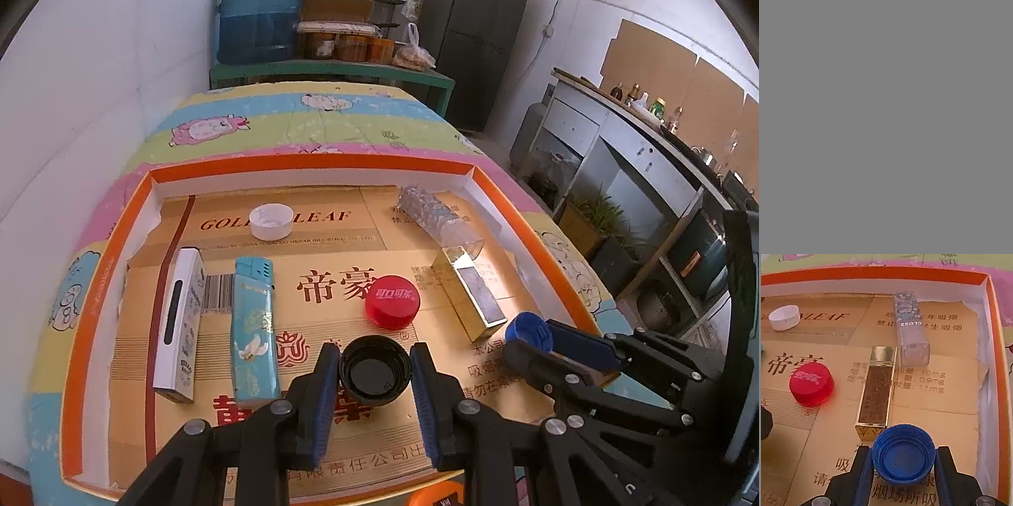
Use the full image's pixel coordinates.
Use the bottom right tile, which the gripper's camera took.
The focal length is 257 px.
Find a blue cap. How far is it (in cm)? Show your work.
Location: (903, 460)
Edges: (903, 424), (903, 485)
Apparent size = 485 − 424 = 61 px
Physical size ≈ 3.0 cm
Depth = focal length × physical size / apparent size = 257 × 3.0 / 61 = 12.6 cm
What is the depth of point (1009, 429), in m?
0.114
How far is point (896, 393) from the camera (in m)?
0.166
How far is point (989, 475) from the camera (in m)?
0.127
